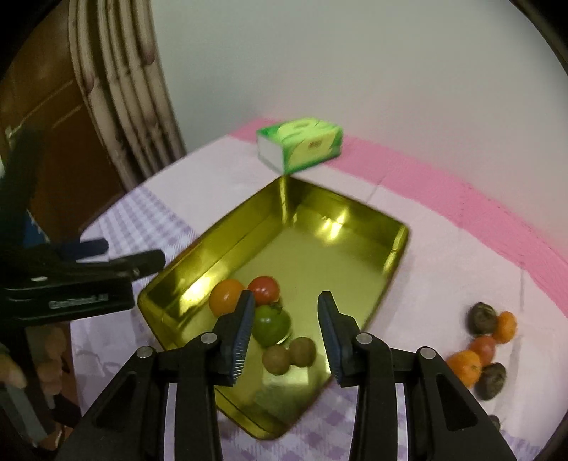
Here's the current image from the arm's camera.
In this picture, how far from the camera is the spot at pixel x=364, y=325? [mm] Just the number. 181
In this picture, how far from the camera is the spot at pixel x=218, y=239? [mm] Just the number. 235
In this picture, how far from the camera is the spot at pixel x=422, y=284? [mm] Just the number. 206
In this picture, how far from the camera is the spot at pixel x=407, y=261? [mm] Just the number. 228
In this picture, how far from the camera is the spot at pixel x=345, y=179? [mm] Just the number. 343
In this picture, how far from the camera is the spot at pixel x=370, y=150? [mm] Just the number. 407
